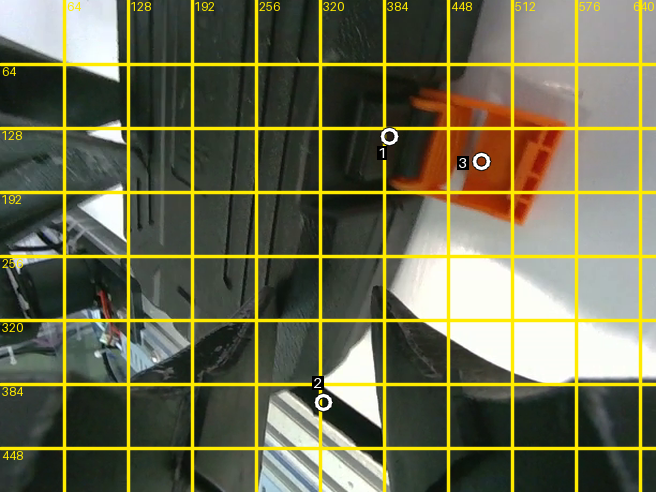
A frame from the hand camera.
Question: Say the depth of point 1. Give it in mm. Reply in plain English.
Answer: 131 mm, roughly.

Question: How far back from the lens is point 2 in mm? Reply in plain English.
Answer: It's about 262 mm away.

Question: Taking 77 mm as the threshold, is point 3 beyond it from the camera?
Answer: yes

